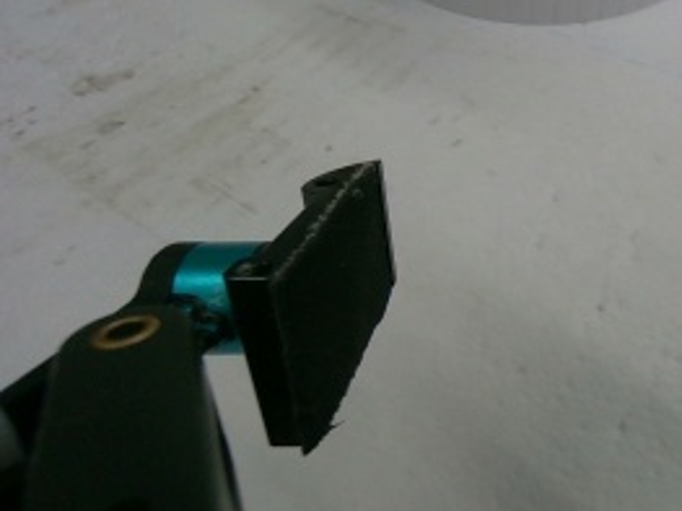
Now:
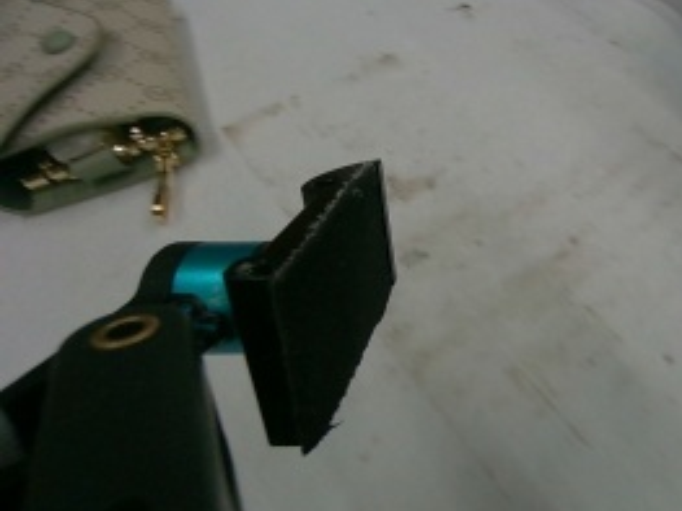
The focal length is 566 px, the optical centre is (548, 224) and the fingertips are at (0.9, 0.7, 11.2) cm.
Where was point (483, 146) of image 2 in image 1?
[179, 41]
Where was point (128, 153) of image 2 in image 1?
out of view
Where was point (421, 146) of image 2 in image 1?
[120, 50]
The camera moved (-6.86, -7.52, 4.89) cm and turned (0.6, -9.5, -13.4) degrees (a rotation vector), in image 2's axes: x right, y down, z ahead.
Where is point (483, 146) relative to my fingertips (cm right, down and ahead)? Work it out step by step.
Same point in image 1: (179, 41)
Lens distortion: small
Without the rotation = (179, 41) rotated by (-0.6, 9.5, 13.4) degrees = (347, -2)
Disparity in y = -2 - 146 = -148 px
Pixels from centre = -2 - 224 = -226 px
Depth = (focal length × move down - pixels from centre × move ahead) / disparity = (566 × (-7.52) - (-226) × 4.89) / (-148) = (-4256.32 - (-1105.14)) / (-148) = -3151.18 / (-148) = 21.3 cm
Right of the camera = (x - centre x) × depth / focal length = (483 - 548) × 21.3 / 566 = -2.4 cm
Down from the camera = (y - centre y) × depth / focal length = (146 - 224) × 21.3 / 566 = -2.9 cm
Offset = (right, down, depth) - fingertips = (-2.4, -2.9, 21.3) - (0.9, 0.7, 11.2) = (-3.3, -3.6, 10.1) cm
Between the fingers? no
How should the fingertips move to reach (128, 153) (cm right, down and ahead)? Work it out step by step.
Same point in image 1: out of view, so can't triangulate
Depth by eye ≈ 18.8 cm
Right of the camera ≈ -14.1 cm
Down from the camera ≈ -2.4 cm
Offset = (right, down, depth) - fingertips = (-14.1, -2.4, 18.8) - (0.9, 0.7, 11.2) = (-15.0, -3.1, 7.6) cm
Between the fingers? no
